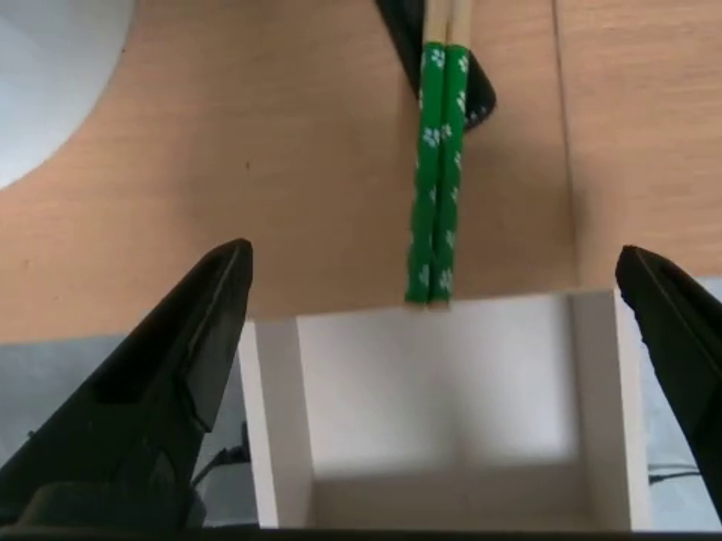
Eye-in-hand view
(1) Estimate the camera's range to pixel (57,182). Measure in mm. Just the number.
Solution: 168
(2) 80mm: is pixel (262,290) farther than that from the camera?
Solution: Yes
(3) Can you tell if pixel (455,466) is more than 800mm away from the camera?
Solution: No
